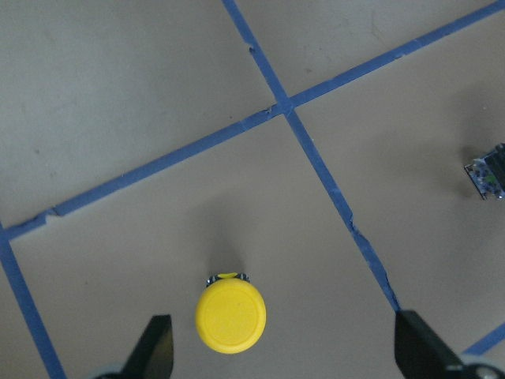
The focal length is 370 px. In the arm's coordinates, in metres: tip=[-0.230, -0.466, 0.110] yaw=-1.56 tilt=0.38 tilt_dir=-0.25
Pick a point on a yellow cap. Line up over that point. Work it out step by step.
Yellow cap: pixel (230, 308)
Spot straight below the gripper: (268, 314)
Gap right in the image ≈ -0.021 m
Gap up in the image ≈ 0.003 m
Image right, in the arm's axes = (cos(yaw), sin(yaw)) = (cos(-1.56), sin(-1.56)) = (0.011, -1.000)
Image up, in the arm's axes = (-sin(yaw), cos(yaw)) = (1.000, 0.011)
Move = gap right × image right + gap up × image up = -0.021 × (0.011, -1.000) + 0.003 × (1.000, 0.011) = (0.003, 0.021) m
New position = tip + move = (-0.230, -0.466) + (0.003, 0.021) = (-0.227, -0.445) m
Length of the move = √(0.003² + 0.021²) = 0.021 m
Lined up before moving (within 0.02 m)? 0.021 ≥ 0.02, so no
